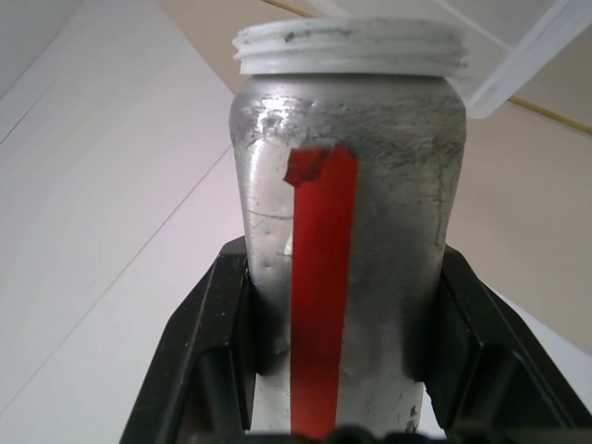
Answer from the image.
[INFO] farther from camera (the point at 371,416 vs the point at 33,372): The point at 33,372.
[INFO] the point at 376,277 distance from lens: 63 mm.
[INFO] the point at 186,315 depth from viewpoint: 66 mm.
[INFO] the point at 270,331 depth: 74 mm.
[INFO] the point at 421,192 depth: 61 mm.
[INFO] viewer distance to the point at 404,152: 58 mm.
